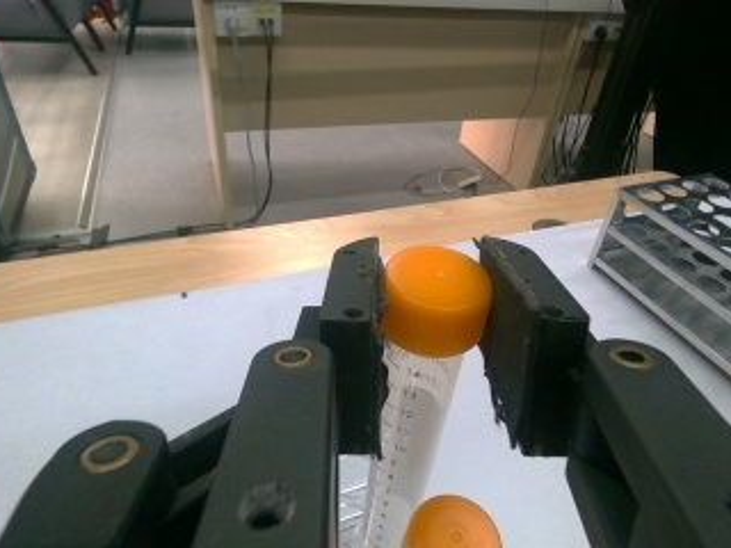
Question: hey which is further back, the point at (122, 108) or the point at (686, 160)
[A] the point at (686, 160) [B] the point at (122, 108)
Answer: [B]

Question: what is distance of the point at (7, 224) to the camera
[A] 7.5 feet [B] 2.7 feet [C] 4.5 feet [D] 1.7 feet
Answer: [C]

Question: Find out if the point at (725, 140) is farther than 1.8 feet from the camera
[A] No [B] Yes
Answer: [B]

Question: distance from camera to the point at (627, 83)?
[A] 2.1 feet [B] 4.3 feet [C] 1.0 feet [D] 0.5 feet
Answer: [B]

Question: Estimate the distance from the camera to the point at (688, 55).
[A] 4.0 feet [B] 6.2 feet
Answer: [A]

Question: Let me check the distance from the point at (627, 83) to the point at (725, 498).
[A] 5.0 feet [B] 2.8 feet
Answer: [A]

Question: Determine the distance from the point at (122, 108) to the point at (686, 160).
[A] 4.5 feet [B] 8.0 feet
Answer: [B]

